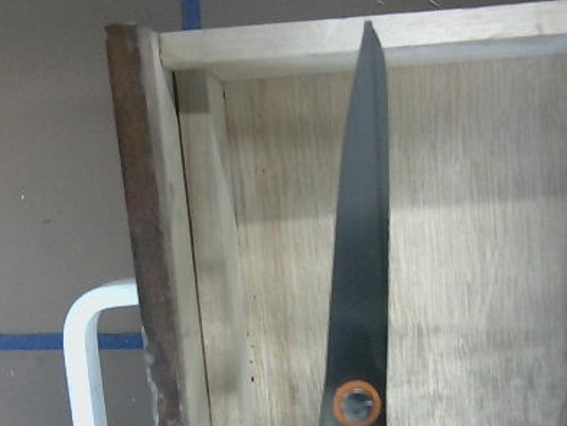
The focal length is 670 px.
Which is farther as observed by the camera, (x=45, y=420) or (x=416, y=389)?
(x=45, y=420)

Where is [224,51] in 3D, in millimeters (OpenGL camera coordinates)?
(-17, 46, -195)

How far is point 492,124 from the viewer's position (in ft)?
0.791

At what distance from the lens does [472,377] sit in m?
0.249

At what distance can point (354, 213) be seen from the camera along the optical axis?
149 mm

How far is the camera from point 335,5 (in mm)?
359

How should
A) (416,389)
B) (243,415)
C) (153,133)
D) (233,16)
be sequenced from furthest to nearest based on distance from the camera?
(233,16) > (416,389) > (243,415) > (153,133)

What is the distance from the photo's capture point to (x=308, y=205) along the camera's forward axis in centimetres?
24.7

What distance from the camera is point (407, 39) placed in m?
0.195

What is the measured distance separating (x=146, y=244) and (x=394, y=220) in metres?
0.100

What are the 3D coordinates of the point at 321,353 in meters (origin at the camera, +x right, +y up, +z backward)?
(0.014, -0.053, -0.251)

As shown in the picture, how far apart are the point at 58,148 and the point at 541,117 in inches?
9.73

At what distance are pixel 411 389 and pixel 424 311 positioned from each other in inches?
1.21

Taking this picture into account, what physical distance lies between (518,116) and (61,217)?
24.5 centimetres

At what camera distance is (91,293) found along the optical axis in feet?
0.706

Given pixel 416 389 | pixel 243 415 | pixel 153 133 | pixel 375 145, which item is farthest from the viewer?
pixel 416 389

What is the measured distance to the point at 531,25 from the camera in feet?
0.626

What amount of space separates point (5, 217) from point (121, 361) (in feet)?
0.332

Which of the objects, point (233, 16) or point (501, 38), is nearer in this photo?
point (501, 38)

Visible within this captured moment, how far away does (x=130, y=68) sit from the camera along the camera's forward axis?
0.587ft

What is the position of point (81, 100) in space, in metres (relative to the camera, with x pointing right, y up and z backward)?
(-0.107, 0.059, -0.364)

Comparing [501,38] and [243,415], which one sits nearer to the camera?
[501,38]

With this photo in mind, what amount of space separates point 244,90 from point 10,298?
0.209 m
